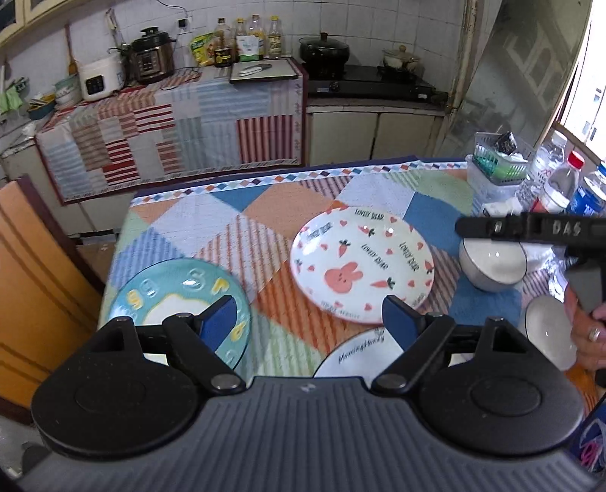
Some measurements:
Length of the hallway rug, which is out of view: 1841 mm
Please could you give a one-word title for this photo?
Tableware
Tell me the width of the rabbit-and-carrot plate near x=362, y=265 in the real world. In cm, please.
20.1
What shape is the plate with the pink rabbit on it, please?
Round
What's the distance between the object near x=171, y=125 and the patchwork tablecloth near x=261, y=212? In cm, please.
88.3
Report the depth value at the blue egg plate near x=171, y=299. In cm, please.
35.3
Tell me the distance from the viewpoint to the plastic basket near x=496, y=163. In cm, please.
45.8
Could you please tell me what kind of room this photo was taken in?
A kitchen
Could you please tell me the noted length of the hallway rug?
1841 mm
